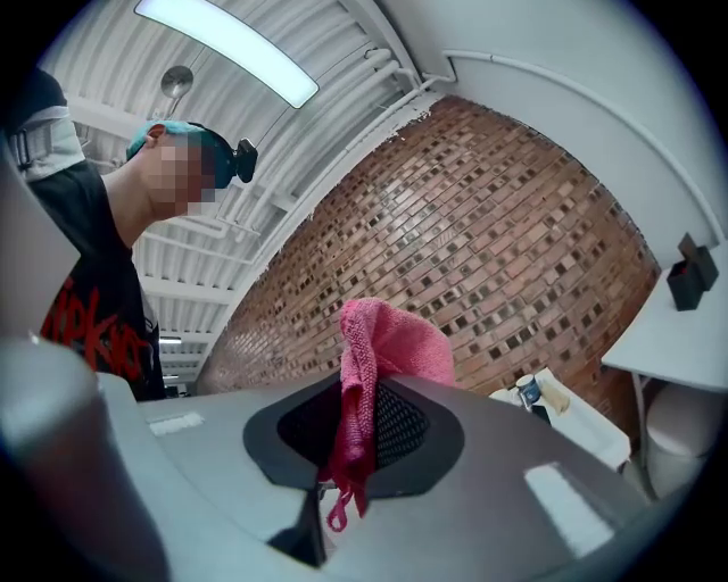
Query: Estimate the distance from the camera to the point at x=511, y=205. I need it in centimeters. No need to be exact. Spell it out.
Result: Sixty-two centimetres
Query: What's the camera depth reading for the point at x=234, y=227? I need it in centimeters. No need to be exact. Spell it out.
Result: One hundred thirty-six centimetres
Query: Point to the cloth. It may not be in the frame, in which case answer 'not visible'.
Result: x=381, y=354
